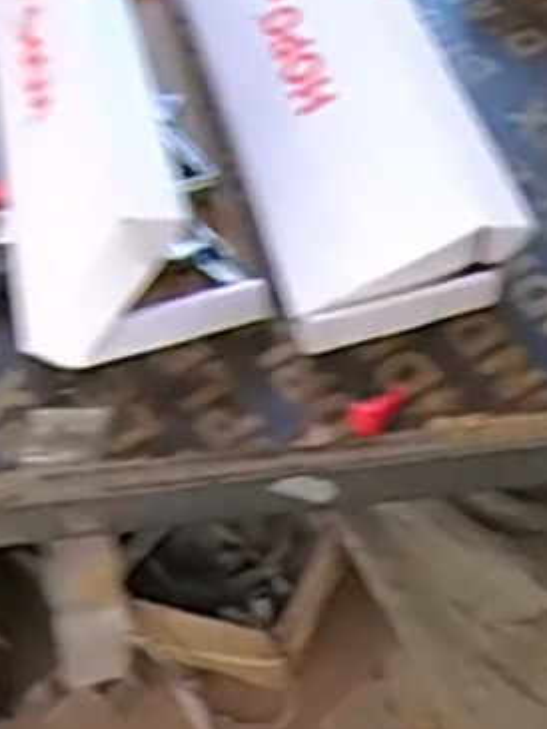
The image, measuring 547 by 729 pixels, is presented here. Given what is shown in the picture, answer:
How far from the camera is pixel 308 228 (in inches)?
30.04

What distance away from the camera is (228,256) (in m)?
0.783

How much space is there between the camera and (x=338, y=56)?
0.809m

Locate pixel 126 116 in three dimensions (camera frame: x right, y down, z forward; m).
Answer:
(-0.092, -0.156, 0.741)

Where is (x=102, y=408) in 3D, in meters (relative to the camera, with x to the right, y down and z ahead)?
(-0.102, 0.026, 0.725)

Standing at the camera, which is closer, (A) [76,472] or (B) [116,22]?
(A) [76,472]

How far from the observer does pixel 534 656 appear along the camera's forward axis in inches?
48.17

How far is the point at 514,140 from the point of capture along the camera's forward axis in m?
0.850

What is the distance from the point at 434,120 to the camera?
76.4cm

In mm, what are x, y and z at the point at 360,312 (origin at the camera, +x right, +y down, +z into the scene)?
(55, -33, 729)

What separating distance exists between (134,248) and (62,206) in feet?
0.346

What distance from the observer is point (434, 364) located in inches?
28.95

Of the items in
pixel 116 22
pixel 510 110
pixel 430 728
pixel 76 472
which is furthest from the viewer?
pixel 430 728

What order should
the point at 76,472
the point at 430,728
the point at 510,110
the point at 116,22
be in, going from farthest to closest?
the point at 430,728 → the point at 510,110 → the point at 116,22 → the point at 76,472

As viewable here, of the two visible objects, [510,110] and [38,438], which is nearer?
[38,438]

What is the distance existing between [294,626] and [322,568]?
0.067m

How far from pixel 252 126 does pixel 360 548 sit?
23.98 inches

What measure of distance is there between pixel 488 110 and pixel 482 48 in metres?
0.068

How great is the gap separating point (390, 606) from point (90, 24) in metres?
0.743

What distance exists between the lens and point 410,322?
2.432 feet

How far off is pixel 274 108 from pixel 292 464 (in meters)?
0.261

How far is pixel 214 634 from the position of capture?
128.6cm
